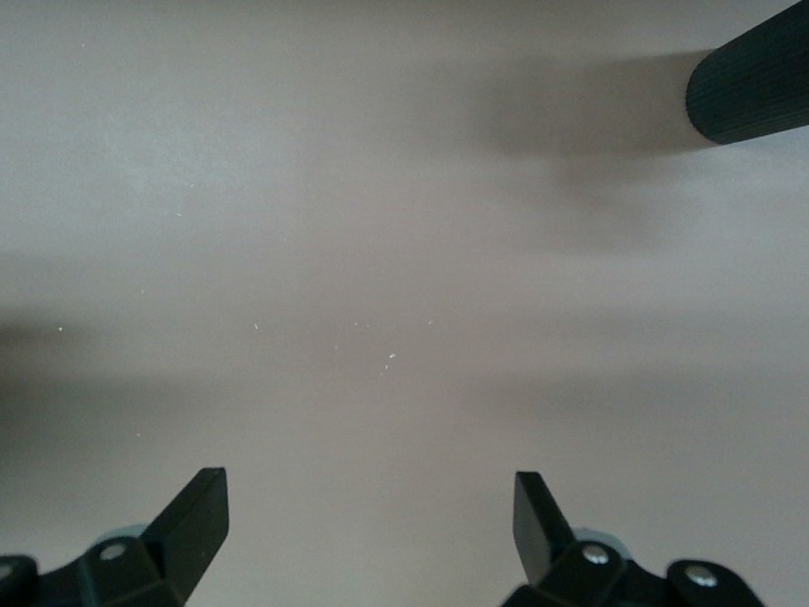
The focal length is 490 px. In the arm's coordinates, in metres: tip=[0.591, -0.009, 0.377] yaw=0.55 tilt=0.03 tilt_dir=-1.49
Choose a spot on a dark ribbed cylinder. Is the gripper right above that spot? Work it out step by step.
Dark ribbed cylinder: at (752, 82)
Spot straight below the gripper: (399, 310)
Offset right in the image: about 0.293 m
Offset up in the image: about 0.201 m
Image right, in the arm's axes = (cos(yaw), sin(yaw)) = (cos(0.55), sin(0.55)) = (0.853, 0.523)
Image up, in the arm's axes = (-sin(yaw), cos(yaw)) = (-0.523, 0.853)
Move = offset right * image right + offset up * image up = 0.293 * (0.853, 0.523) + 0.201 * (-0.523, 0.853) = (0.145, 0.325) m
Goal = tip + move = (0.591, -0.009) + (0.145, 0.325) = (0.736, 0.316) m
Distance to move = sqrt(0.145^2 + 0.325^2) = 0.356 m
Lined up (within 0.02 m)? 0.356 >= 0.02, so no
